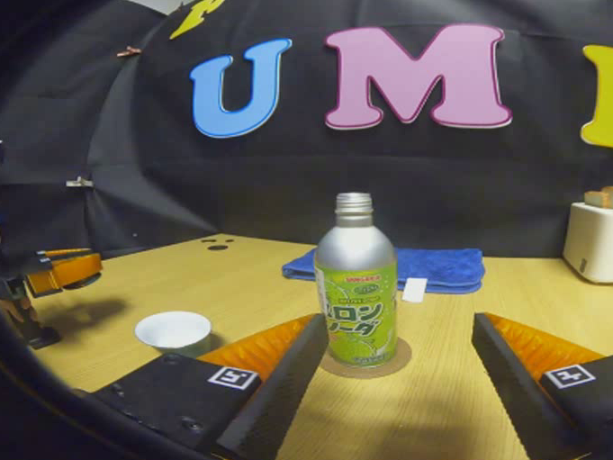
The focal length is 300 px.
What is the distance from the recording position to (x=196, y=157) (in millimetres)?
716

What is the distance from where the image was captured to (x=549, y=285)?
0.322m

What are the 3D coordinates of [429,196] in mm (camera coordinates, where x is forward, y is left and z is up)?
(523, -241, 75)

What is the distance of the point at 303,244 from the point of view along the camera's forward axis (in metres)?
0.725

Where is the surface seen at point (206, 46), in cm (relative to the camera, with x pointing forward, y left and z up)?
(57.5, 31.7, 51.4)

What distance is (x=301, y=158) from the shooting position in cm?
62.9

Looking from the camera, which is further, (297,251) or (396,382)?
(297,251)

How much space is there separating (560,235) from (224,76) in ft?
2.833

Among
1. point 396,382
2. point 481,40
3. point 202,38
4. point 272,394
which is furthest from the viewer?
point 202,38

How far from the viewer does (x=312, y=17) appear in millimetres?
500

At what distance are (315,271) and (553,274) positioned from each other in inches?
17.16

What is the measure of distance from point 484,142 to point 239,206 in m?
0.598

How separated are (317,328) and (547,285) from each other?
1.348 ft

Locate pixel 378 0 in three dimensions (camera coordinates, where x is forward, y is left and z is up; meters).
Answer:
(0.414, -0.096, 0.557)

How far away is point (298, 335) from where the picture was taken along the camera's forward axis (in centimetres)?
13.0

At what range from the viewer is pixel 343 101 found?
53.2 cm

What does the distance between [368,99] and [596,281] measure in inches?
22.48

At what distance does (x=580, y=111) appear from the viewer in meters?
0.295

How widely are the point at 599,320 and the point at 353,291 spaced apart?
313 millimetres

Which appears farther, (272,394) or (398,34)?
(398,34)

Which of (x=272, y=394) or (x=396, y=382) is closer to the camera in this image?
(x=272, y=394)

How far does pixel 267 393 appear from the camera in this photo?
7.9cm

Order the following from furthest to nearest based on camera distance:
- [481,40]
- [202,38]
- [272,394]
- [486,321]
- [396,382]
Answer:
[202,38] > [481,40] > [396,382] > [486,321] > [272,394]
